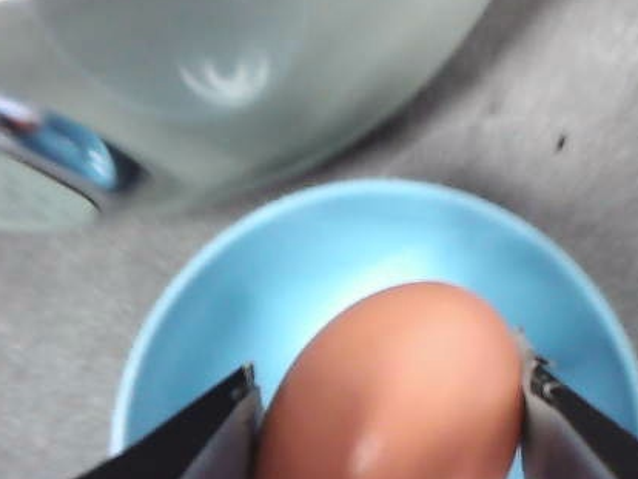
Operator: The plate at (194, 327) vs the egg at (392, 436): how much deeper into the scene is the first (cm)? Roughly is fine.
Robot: 8 centimetres farther.
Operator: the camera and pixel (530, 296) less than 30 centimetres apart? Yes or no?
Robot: yes
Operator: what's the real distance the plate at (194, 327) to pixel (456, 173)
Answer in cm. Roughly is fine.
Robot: That's roughly 9 centimetres.
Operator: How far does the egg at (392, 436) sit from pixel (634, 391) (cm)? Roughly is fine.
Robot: I get 7 centimetres.
